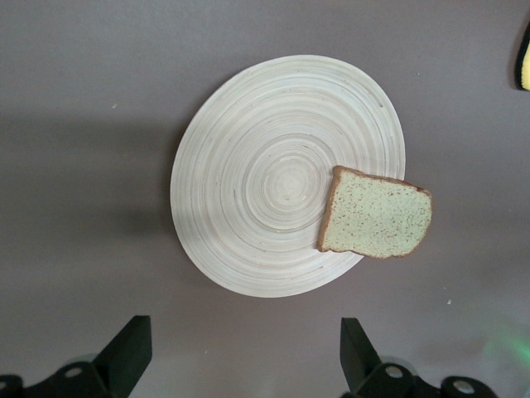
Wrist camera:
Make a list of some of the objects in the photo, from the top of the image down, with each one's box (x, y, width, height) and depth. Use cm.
round white wooden plate: [171, 56, 234, 242]; 37.7 cm
bread slice: [317, 166, 115, 93]; 41.6 cm

